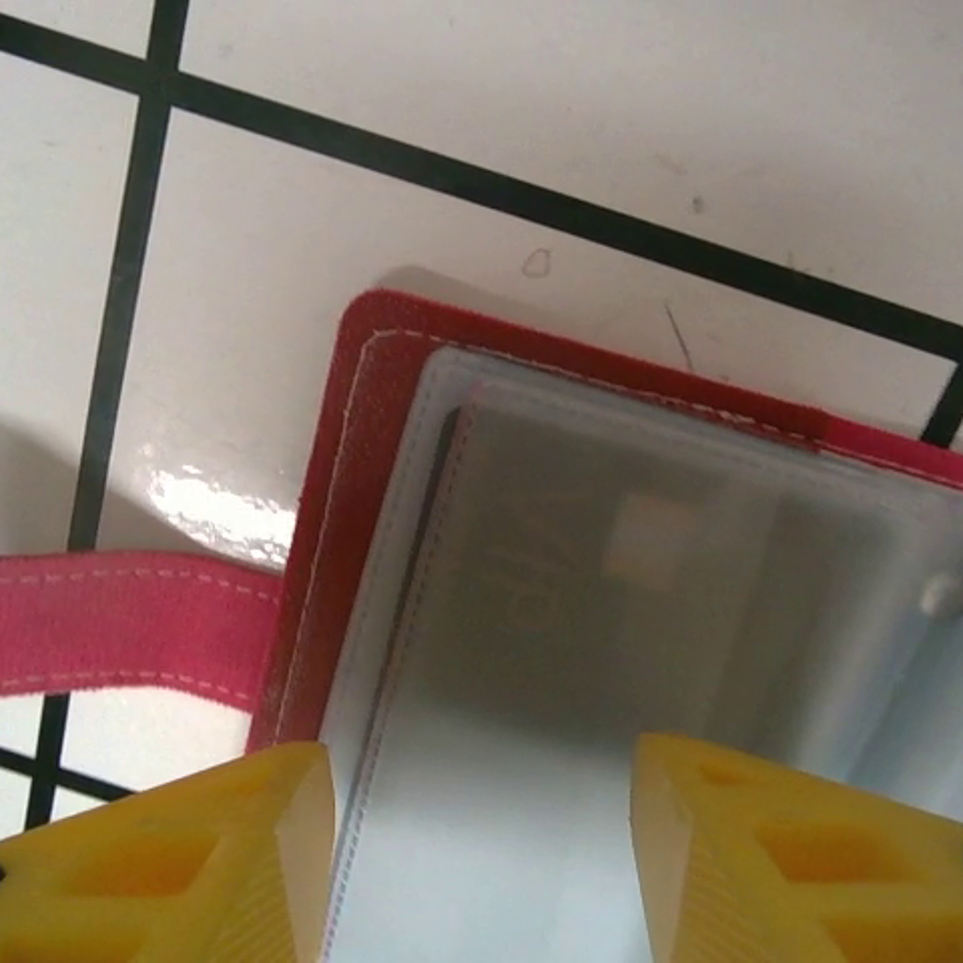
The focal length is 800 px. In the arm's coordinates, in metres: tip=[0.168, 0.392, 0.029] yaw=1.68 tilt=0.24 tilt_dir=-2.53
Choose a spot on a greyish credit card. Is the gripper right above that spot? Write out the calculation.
Greyish credit card: pixel (665, 582)
Going straight down, the gripper lands at: (490, 724)
Gap right in the picture: about 0.022 m
Gap up in the picture: about 0.021 m
Picture right, in the arm's axes = (cos(yaw), sin(yaw)) = (cos(1.68), sin(1.68)) = (-0.109, 0.994)
Picture up, in the arm's axes = (-sin(yaw), cos(yaw)) = (-0.994, -0.109)
Move = gap right * picture right + gap up * picture up = 0.022 * (-0.109, 0.994) + 0.021 * (-0.994, -0.109) = (-0.023, 0.020) m
Goal = tip + move = (0.168, 0.392) + (-0.023, 0.020) = (0.145, 0.412) m
Distance to move = sqrt((-0.023)^2 + 0.020^2) = 0.030 m
Lined up (within 0.02 m)? 0.030 >= 0.02, so no
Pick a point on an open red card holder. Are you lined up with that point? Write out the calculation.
Open red card holder: pixel (348, 460)
Going straight down, the gripper lands at: (490, 724)
Gap right in the picture: about -0.017 m
Gap up in the picture: about 0.036 m
Picture right, in the arm's axes = (cos(yaw), sin(yaw)) = (cos(1.68), sin(1.68)) = (-0.109, 0.994)
Picture up, in the arm's axes = (-sin(yaw), cos(yaw)) = (-0.994, -0.109)
Move = gap right * picture right + gap up * picture up = -0.017 * (-0.109, 0.994) + 0.036 * (-0.994, -0.109) = (-0.034, -0.021) m
Goal = tip + move = (0.168, 0.392) + (-0.034, -0.021) = (0.134, 0.371) m
Distance to move = sqrt((-0.034)^2 + (-0.021)^2) = 0.040 m
Lined up (within 0.02 m)? 0.040 >= 0.02, so no
